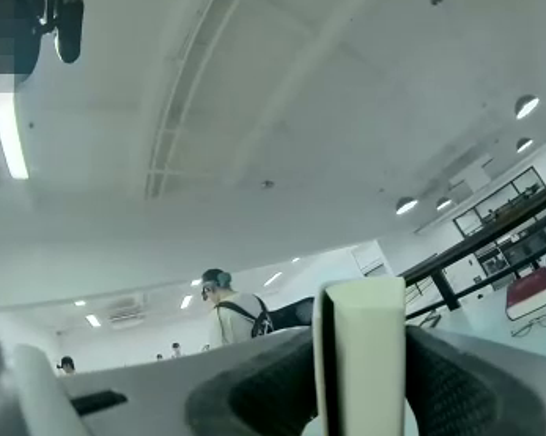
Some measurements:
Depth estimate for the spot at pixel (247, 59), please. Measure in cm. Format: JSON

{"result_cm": 237.2}

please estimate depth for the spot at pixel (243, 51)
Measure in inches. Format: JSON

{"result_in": 90.1}

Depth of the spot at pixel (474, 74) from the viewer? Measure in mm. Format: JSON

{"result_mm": 2595}

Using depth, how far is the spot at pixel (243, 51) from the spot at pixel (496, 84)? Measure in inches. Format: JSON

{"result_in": 171.0}

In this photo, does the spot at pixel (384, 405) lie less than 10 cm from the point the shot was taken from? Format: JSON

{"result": true}

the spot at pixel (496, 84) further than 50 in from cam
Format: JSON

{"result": true}

